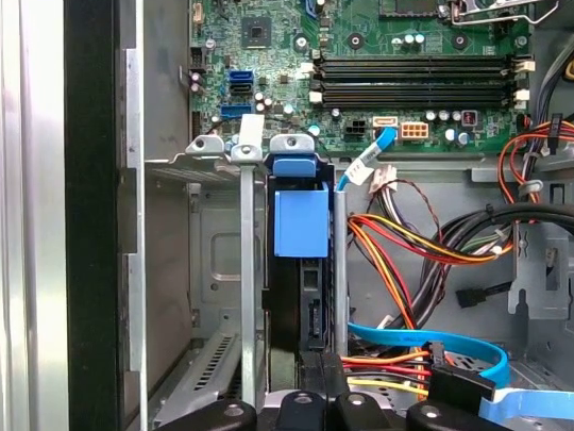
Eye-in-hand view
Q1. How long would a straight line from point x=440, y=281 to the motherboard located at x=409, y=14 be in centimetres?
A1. 18.7 centimeters

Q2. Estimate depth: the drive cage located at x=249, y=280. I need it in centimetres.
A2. 16.8 centimeters

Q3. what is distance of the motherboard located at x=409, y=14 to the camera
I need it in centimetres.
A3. 29.4 centimeters

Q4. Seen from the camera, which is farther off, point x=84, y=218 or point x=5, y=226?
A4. Point x=5, y=226

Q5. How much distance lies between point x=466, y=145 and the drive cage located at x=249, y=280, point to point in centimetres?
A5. 20.8 centimeters

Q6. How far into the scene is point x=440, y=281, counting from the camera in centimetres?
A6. 25.7 centimeters

